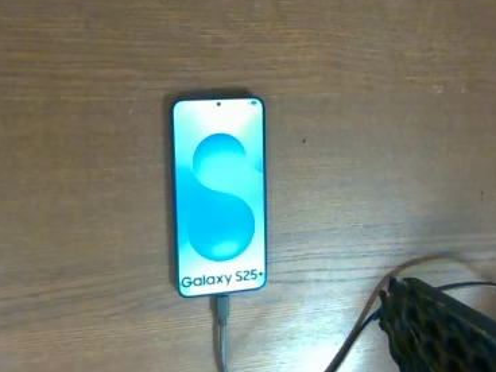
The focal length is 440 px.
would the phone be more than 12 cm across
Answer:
No.
